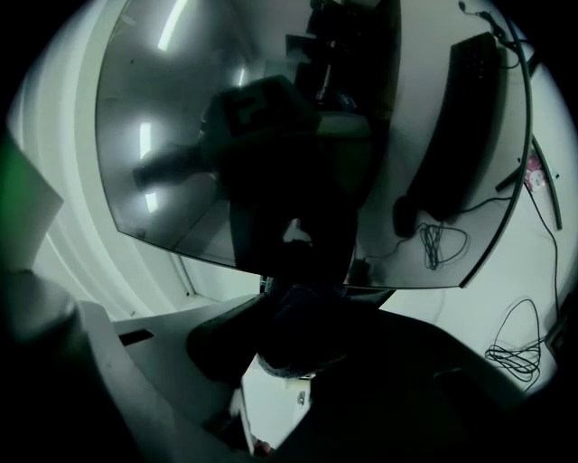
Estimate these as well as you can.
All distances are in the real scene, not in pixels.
From the point at <228, 278> to the point at <173, 275> it is 0.423 m.
The distance between the lens and the point at <228, 278> is 0.788 m.
Along the camera's viewing axis, the point at <173, 275> is 0.765 m out.
The point at <174, 255> is at a depth of 0.718 m.
The z-distance from the camera to the point at <173, 255> is 0.712 m.
Measured from the camera, the point at <191, 277> is 0.858 m away.
